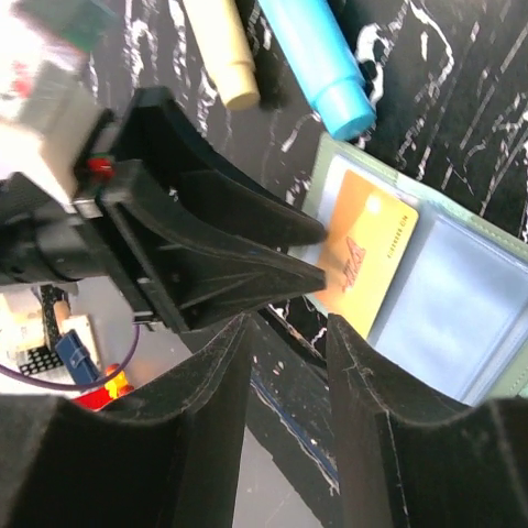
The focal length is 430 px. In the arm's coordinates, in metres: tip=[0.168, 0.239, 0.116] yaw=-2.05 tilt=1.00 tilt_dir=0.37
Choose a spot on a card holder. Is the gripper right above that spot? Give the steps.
Card holder: pixel (462, 263)
Going straight down, the gripper lands at: (438, 276)
Gap right in the image ≈ 0.012 m
Gap up in the image ≈ 0.008 m
Image right, in the arm's axes = (cos(yaw), sin(yaw)) = (cos(-2.05), sin(-2.05)) = (-0.461, -0.887)
Image up, in the arm's axes = (-sin(yaw), cos(yaw)) = (0.887, -0.461)
Move = gap right · image right + gap up · image up = 0.012 · (-0.461, -0.887) + 0.008 · (0.887, -0.461) = (0.002, -0.014) m
Target = tip + move = (0.168, 0.239) + (0.002, -0.014) = (0.170, 0.225) m
Distance to move = √(0.002² + (-0.014)²) = 0.014 m
Lined up (within 0.02 m)? 0.014 < 0.02, so yes
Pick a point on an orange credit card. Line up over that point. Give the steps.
Orange credit card: pixel (372, 224)
Going straight down, the gripper lands at: (438, 276)
Gap right in the image ≈ -0.041 m
Gap up in the image ≈ 0.019 m
Image right, in the arm's axes = (cos(yaw), sin(yaw)) = (cos(-2.05), sin(-2.05)) = (-0.461, -0.887)
Image up, in the arm's axes = (-sin(yaw), cos(yaw)) = (0.887, -0.461)
Move = gap right · image right + gap up · image up = -0.041 · (-0.461, -0.887) + 0.019 · (0.887, -0.461) = (0.036, 0.028) m
Target = tip + move = (0.168, 0.239) + (0.036, 0.028) = (0.204, 0.267) m
Distance to move = √(0.036² + 0.028²) = 0.046 m
Lined up before moving (within 0.02 m)? 0.046 ≥ 0.02, so no
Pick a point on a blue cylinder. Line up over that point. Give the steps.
Blue cylinder: pixel (304, 24)
Going straight down, the gripper lands at: (438, 276)
Gap right in the image ≈ -0.076 m
Gap up in the image ≈ 0.120 m
Image right, in the arm's axes = (cos(yaw), sin(yaw)) = (cos(-2.05), sin(-2.05)) = (-0.461, -0.887)
Image up, in the arm's axes = (-sin(yaw), cos(yaw)) = (0.887, -0.461)
Move = gap right · image right + gap up · image up = -0.076 · (-0.461, -0.887) + 0.120 · (0.887, -0.461) = (0.141, 0.012) m
Target = tip + move = (0.168, 0.239) + (0.141, 0.012) = (0.309, 0.251) m
Distance to move = √(0.141² + 0.012²) = 0.142 m
Lined up before moving (within 0.02 m)? 0.142 ≥ 0.02, so no
